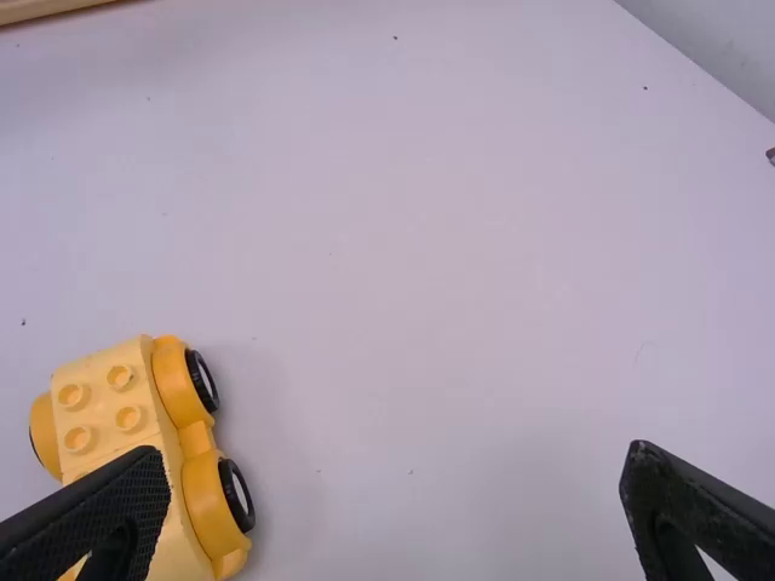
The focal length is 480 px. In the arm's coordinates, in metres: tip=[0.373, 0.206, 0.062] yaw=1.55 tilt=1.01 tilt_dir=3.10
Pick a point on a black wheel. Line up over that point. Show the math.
Black wheel: at (233, 481)
Spot straight below the gripper: (385, 527)
Gap right in the image: about -0.053 m
Gap up in the image: about 0.012 m
Image right, in the arm's axes = (cos(yaw), sin(yaw)) = (cos(1.55), sin(1.55)) = (0.021, 1.000)
Image up, in the arm's axes = (-sin(yaw), cos(yaw)) = (-1.000, 0.021)
Move = gap right * image right + gap up * image up = -0.053 * (0.021, 1.000) + 0.012 * (-1.000, 0.021) = (-0.013, -0.053) m
Goal = tip + move = (0.373, 0.206) + (-0.013, -0.053) = (0.360, 0.153) m
Length of the move = sqrt((-0.013)^2 + (-0.053)^2) = 0.055 m
Lined up already (within 0.02 m)? 0.055 >= 0.02, so no
